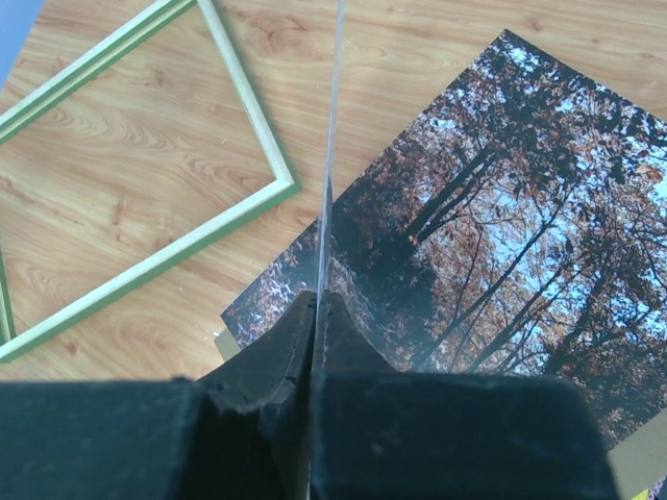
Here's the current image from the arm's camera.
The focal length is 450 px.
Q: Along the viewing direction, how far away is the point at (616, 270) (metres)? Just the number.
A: 0.322
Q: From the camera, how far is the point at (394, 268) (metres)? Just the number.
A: 0.401
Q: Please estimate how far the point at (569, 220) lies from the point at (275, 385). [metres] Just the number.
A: 0.337
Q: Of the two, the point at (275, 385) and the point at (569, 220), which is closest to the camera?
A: point at (275, 385)
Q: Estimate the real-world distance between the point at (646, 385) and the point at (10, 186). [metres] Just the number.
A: 0.755
